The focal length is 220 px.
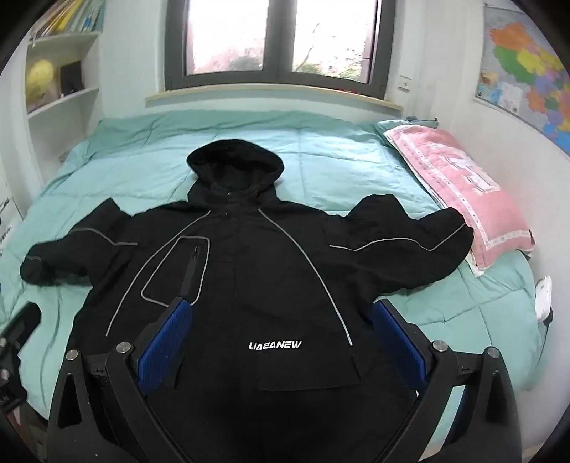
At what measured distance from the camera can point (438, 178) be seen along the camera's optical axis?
2.005 feet

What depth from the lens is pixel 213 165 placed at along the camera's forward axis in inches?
23.65

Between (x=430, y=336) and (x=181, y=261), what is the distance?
1.589 ft

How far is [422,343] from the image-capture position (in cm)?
6.8

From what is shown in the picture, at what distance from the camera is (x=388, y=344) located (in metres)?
0.086

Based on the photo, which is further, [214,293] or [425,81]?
[425,81]

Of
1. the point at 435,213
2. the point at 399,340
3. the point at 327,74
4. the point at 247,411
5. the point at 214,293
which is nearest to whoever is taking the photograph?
the point at 399,340

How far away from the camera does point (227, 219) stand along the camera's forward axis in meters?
0.482

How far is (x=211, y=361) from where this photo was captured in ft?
0.831

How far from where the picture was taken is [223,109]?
92.3 centimetres

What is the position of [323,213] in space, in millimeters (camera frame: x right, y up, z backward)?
(96, 56, -524)

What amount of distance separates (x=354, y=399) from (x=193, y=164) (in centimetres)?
64.9

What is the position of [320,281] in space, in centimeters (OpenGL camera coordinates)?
(6.3, -7.7, -37.2)

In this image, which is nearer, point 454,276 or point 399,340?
point 399,340

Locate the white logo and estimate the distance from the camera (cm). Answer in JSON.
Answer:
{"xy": [274, 346], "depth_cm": 28.0}

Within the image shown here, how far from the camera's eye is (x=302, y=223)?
0.487 metres

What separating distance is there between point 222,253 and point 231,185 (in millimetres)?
228

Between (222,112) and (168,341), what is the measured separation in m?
1.079
